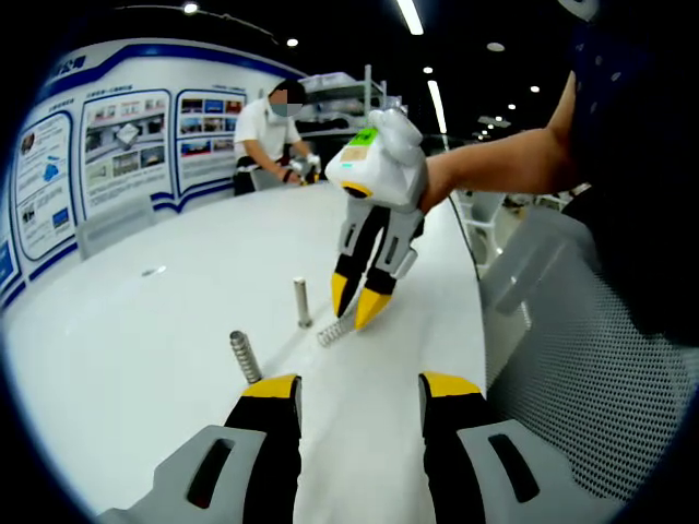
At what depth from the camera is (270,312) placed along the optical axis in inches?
10.68

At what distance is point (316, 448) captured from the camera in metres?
0.130

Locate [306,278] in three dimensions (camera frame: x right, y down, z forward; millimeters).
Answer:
(-76, 15, 348)

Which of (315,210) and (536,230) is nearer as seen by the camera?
(536,230)

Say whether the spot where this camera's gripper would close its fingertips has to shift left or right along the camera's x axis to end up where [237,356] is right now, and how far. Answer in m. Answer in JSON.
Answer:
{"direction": "left", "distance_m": 0.097}

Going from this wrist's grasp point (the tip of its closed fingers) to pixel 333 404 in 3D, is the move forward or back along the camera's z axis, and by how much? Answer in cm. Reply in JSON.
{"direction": "forward", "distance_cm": 5.1}

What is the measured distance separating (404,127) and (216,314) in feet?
0.964

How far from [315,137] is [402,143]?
2.473 meters

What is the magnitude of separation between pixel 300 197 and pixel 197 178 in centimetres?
165.6

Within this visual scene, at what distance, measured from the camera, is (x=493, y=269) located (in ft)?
1.055

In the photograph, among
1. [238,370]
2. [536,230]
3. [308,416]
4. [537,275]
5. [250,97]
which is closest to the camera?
[308,416]

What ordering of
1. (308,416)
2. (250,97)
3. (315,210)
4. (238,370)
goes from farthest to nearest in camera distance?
(250,97)
(315,210)
(238,370)
(308,416)

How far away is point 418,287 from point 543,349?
20.0cm

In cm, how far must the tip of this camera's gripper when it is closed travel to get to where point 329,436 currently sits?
7.5

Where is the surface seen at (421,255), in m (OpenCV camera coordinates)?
(0.124, -0.024, 0.432)

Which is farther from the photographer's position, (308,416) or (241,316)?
(241,316)

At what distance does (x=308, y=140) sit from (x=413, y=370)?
2.652 meters

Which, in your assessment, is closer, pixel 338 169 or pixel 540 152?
pixel 338 169

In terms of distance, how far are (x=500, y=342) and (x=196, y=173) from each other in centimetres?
256.6

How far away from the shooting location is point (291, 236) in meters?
0.521

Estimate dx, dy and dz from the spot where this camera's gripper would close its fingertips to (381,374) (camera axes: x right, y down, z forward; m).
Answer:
(0.020, 0.038, 0.080)

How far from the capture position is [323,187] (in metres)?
1.325

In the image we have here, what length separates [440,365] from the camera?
20.2 cm

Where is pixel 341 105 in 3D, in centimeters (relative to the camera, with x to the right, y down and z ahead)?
(-22.4, -246.0, 286.7)

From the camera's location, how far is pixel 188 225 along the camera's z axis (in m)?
0.656

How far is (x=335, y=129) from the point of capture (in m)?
2.095

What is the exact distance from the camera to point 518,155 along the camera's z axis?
0.207 metres
